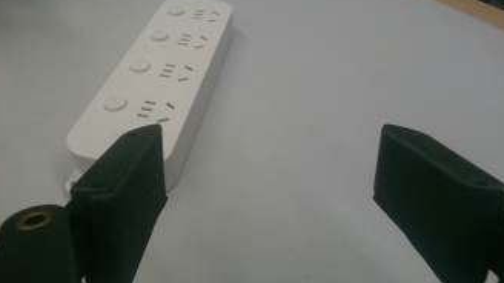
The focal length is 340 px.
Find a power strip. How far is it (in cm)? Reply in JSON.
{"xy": [157, 88], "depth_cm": 24.1}
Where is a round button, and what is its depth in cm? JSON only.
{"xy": [117, 100], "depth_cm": 22.8}
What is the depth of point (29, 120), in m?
0.26
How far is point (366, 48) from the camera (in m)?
0.35
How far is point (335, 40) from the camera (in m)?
0.35
